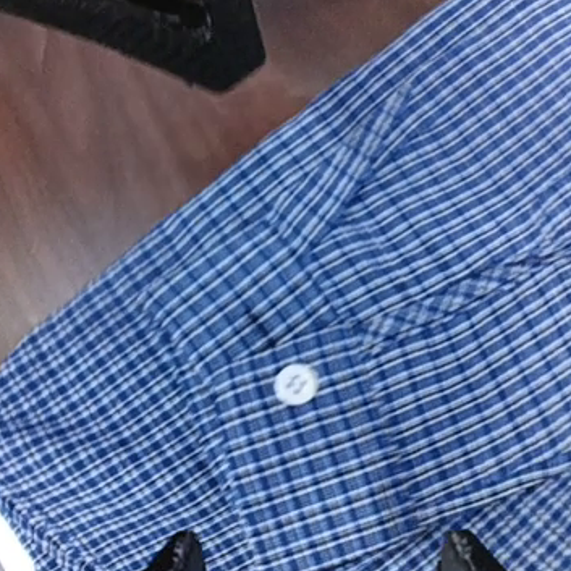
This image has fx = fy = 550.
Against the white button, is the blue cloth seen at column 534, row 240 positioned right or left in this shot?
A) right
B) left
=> A)
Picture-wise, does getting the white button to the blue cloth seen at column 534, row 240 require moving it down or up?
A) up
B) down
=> A)
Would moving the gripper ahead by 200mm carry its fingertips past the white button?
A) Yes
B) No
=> A)
